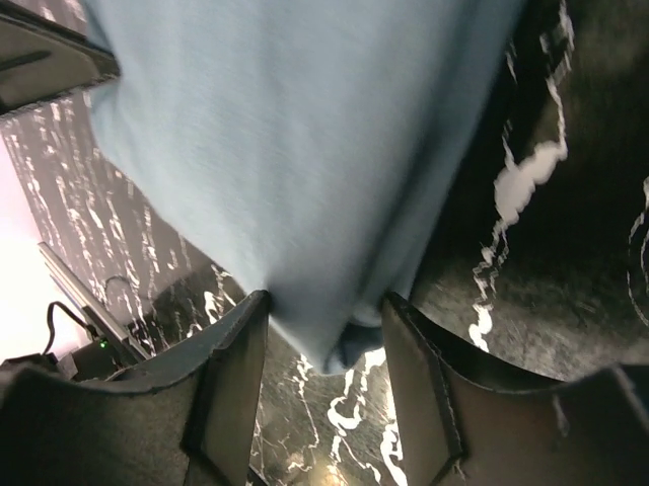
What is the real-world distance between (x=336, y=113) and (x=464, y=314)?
0.09m

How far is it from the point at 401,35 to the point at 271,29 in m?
0.05

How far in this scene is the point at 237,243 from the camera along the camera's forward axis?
0.18 m

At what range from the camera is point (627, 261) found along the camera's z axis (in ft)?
0.36

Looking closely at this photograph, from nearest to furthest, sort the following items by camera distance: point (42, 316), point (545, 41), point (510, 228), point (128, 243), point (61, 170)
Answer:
point (545, 41) → point (510, 228) → point (128, 243) → point (61, 170) → point (42, 316)

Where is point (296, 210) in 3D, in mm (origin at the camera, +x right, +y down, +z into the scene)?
(-12, -14, 148)

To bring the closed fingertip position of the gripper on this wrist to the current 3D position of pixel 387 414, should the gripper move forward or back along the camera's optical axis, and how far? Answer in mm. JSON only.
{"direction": "forward", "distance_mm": 59}

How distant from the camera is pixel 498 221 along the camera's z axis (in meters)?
0.13

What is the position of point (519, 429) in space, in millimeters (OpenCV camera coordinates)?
(24, 23, 50)

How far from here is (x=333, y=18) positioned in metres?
0.12

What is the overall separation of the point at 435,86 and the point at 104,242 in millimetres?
431

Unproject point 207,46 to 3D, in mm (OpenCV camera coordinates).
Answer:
(-51, -85, 166)

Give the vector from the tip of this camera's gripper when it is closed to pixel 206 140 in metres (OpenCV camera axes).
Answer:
(-0.055, -0.069, 0.034)

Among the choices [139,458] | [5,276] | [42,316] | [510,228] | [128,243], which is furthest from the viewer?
[42,316]

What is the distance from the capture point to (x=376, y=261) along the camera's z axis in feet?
0.48

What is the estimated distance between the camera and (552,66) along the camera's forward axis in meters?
0.10

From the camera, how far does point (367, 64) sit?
0.12 m

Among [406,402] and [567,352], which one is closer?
[406,402]

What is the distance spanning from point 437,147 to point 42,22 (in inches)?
9.04

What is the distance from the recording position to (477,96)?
0.373 ft

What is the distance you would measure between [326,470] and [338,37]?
27.9cm

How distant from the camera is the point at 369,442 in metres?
0.23

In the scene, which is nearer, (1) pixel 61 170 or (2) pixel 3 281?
(1) pixel 61 170

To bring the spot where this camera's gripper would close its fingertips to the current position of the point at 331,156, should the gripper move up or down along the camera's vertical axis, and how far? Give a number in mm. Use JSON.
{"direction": "up", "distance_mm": 50}

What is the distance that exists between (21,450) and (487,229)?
5.06 inches

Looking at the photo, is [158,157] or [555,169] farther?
[158,157]

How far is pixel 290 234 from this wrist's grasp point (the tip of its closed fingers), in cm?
2.8
